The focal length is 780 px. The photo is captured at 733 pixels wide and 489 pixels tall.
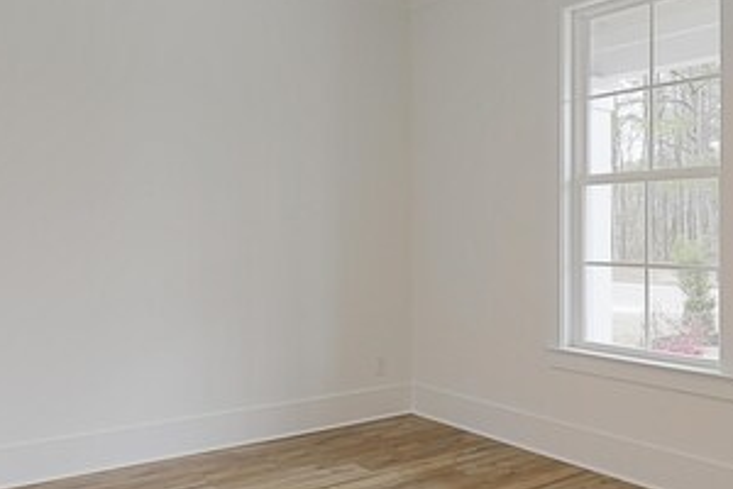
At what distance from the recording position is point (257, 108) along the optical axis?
15.0 ft

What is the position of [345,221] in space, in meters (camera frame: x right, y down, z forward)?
(-0.12, -0.15, 4.93)

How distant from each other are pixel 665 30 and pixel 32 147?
3.14 m

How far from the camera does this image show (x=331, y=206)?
4866 mm

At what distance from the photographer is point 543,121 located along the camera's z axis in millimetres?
4253

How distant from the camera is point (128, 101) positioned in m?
4.13

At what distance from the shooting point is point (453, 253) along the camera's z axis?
4900 millimetres

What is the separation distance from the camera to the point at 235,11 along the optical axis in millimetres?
4481

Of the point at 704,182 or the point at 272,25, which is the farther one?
the point at 272,25

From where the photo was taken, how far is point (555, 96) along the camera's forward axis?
4.18 m

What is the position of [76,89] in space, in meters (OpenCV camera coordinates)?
(-1.44, -0.78, 3.98)

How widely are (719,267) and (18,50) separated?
11.3 feet

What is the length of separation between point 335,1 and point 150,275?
203 cm

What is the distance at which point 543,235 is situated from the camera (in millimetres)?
4267

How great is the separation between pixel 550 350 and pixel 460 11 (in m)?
2.14

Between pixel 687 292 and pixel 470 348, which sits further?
pixel 470 348

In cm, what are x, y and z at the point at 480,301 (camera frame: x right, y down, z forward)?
(69, 34, 470)

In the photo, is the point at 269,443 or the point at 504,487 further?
the point at 269,443

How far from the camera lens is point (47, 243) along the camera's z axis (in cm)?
392

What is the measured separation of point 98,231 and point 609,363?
2.67 m

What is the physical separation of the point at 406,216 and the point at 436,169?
396mm
